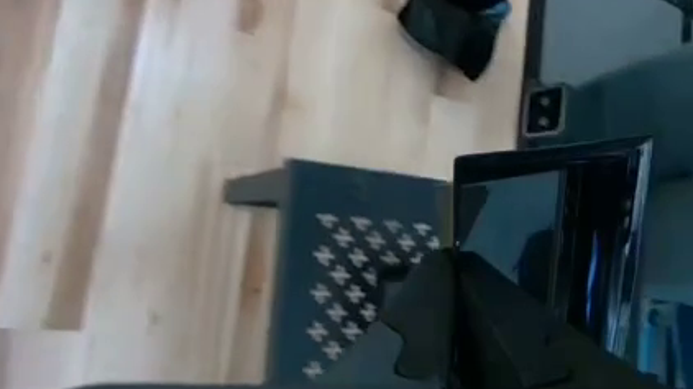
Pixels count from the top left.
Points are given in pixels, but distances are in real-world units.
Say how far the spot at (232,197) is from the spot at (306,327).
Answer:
around 16 cm
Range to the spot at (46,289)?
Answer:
around 33 cm
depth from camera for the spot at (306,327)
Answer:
around 23 cm
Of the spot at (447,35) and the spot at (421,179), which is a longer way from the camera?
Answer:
the spot at (447,35)
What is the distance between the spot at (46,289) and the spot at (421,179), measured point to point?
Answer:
around 23 cm
